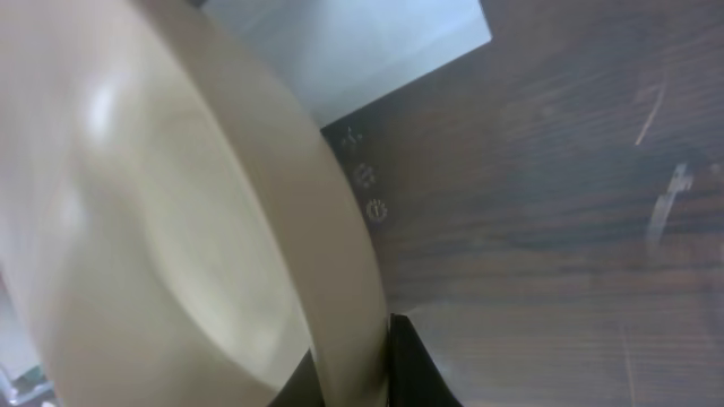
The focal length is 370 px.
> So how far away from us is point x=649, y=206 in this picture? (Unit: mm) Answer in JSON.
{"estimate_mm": 108}
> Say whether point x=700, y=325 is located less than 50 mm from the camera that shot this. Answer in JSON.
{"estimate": false}
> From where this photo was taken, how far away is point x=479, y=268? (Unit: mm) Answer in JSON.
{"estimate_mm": 141}
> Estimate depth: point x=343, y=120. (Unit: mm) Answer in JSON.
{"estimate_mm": 149}
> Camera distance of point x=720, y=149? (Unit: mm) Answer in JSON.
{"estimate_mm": 97}
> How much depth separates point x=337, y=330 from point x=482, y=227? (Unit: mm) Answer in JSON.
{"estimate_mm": 64}
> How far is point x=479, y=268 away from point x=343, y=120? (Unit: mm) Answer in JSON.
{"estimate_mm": 79}
